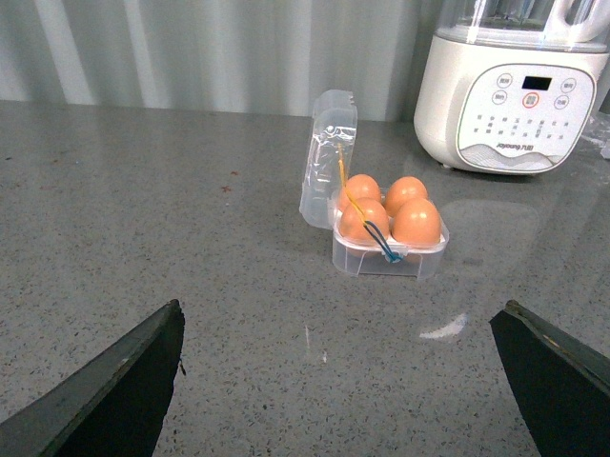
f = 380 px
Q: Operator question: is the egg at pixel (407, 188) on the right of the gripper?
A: Yep
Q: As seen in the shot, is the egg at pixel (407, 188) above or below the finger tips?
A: Above
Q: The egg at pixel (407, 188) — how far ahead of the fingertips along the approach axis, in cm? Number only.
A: 25.0
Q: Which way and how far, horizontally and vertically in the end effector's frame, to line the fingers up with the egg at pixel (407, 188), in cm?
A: right 8.7, down 7.0
